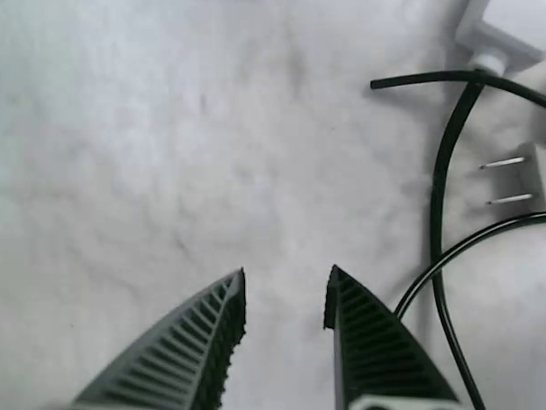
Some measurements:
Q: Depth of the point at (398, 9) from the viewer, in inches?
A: 5.8 in
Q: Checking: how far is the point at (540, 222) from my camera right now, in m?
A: 0.144 m
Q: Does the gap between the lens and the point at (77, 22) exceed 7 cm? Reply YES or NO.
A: YES
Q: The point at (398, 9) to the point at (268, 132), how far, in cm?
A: 6.4 cm
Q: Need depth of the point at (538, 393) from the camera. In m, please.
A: 0.150 m
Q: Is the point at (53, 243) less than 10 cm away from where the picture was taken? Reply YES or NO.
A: NO
